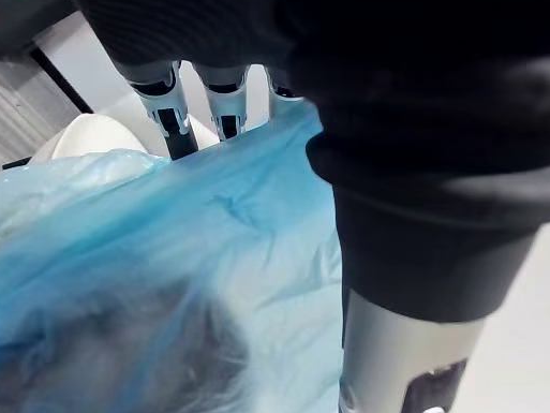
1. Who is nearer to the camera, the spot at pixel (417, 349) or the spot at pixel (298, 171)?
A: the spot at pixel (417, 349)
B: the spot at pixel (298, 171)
A
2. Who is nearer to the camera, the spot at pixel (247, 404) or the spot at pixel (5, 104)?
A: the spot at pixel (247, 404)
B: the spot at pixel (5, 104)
A
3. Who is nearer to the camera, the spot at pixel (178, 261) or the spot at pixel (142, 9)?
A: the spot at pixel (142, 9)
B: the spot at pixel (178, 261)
A
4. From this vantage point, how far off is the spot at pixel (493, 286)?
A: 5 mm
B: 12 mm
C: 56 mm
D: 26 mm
C
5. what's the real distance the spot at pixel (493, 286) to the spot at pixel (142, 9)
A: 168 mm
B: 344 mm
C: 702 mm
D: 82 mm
D
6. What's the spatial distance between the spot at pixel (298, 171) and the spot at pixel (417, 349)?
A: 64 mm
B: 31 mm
A
